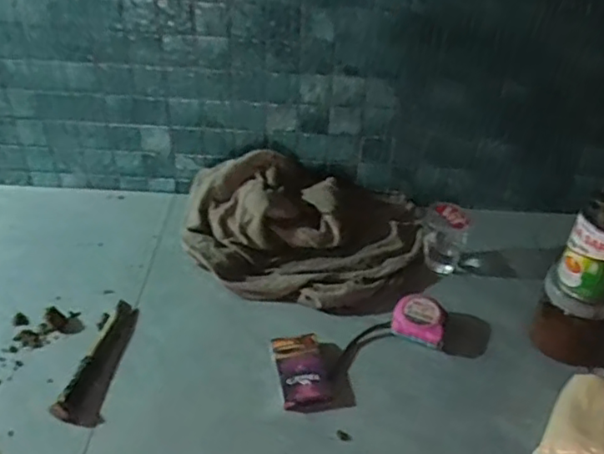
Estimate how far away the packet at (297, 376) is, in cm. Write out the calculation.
Edge pixels: (295, 337), (309, 405)
Real size ≈ 8.6 cm
Size in pixels = √((309 - 295)² + (405 - 337)²) = 69 px
Focal length ≈ 620 px
Depth = focal length × real size / size in pixels = 620 × 8.6 / 69 = 77.3 cm
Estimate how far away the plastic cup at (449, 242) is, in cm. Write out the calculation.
Edge pixels: (446, 202), (446, 274)
Real size ≈ 10.9 cm
Size in pixels = 274 - 202 = 72 px
Depth = focal length × real size / size in pixels = 620 × 10.9 / 72 = 93.9 cm
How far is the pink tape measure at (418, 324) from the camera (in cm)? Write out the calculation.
Edge pixels: (393, 310), (444, 329)
Real size ≈ 7.3 cm
Size in pixels = √((444 - 393)² + (329 - 310)²) = 54 px
Depth = focal length × real size / size in pixels = 620 × 7.3 / 54 = 83.8 cm
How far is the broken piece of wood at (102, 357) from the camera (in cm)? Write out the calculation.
Edge pixels: (137, 308), (64, 421)
Real size ≈ 16.7 cm
Size in pixels = √((137 - 64)² + (421 - 308)²) = 135 px
Depth = focal length × real size / size in pixels = 620 × 16.7 / 135 = 76.7 cm
